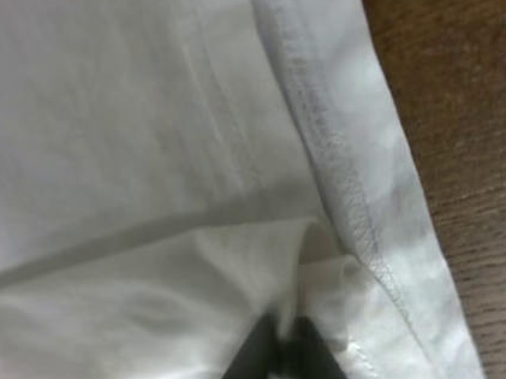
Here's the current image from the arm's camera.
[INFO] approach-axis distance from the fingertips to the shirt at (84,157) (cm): 3.6
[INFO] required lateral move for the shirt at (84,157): left
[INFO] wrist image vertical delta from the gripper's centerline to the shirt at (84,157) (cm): up 3.3
